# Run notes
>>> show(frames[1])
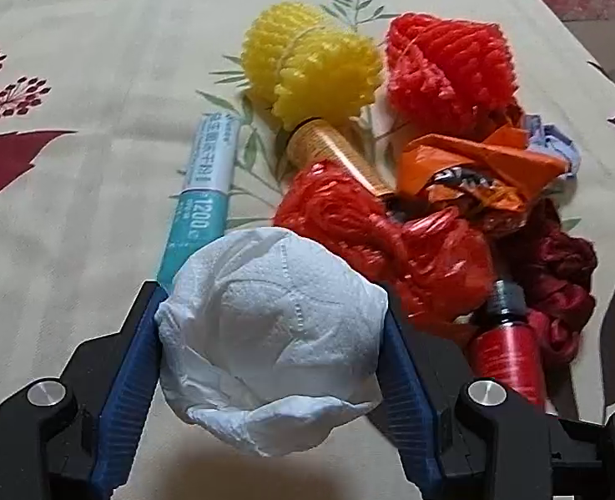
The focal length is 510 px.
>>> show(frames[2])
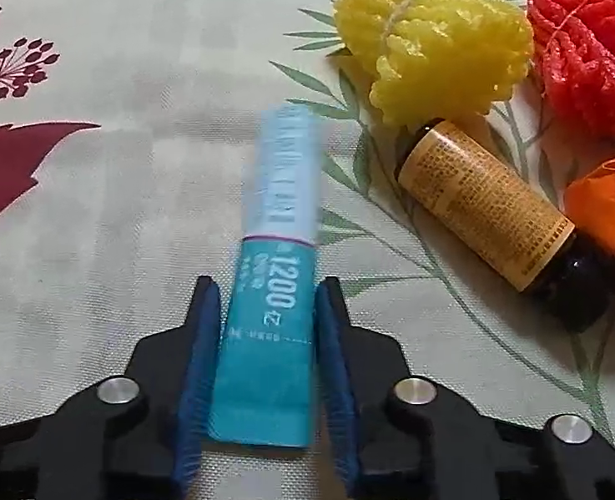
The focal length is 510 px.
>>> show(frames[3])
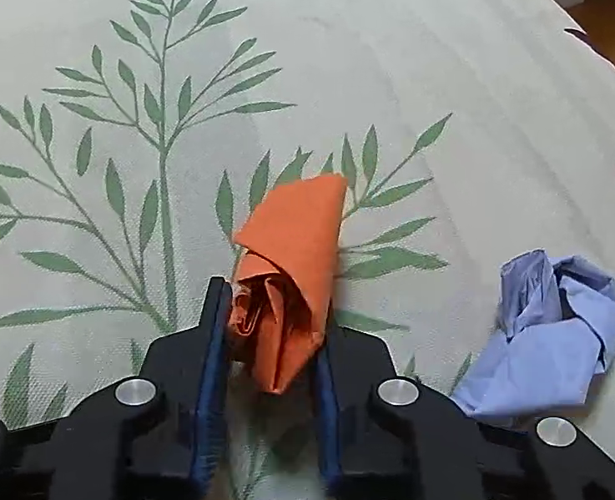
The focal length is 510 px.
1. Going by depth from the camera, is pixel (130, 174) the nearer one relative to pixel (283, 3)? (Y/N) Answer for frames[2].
Y
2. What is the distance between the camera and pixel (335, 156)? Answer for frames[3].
157mm
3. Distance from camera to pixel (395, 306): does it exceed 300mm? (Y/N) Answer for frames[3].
N
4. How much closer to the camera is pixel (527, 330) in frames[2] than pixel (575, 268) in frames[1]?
44mm
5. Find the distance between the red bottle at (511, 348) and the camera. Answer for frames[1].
154mm
